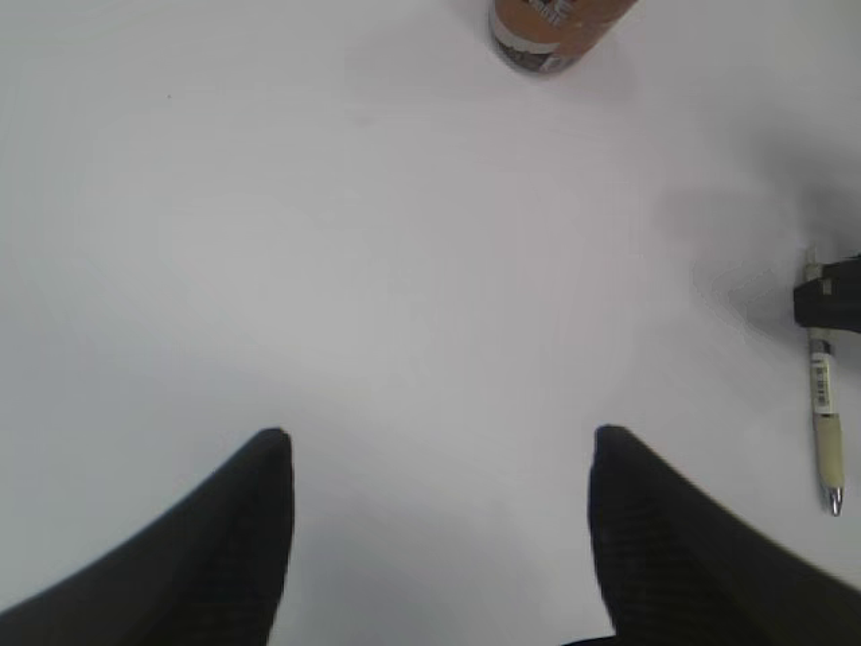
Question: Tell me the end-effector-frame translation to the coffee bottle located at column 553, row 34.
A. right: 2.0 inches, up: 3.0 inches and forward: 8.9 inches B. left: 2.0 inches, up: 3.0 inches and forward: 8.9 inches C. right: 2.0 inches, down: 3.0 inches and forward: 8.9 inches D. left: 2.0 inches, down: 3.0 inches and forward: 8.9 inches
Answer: A

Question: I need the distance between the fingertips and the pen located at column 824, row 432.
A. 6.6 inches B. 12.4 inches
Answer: B

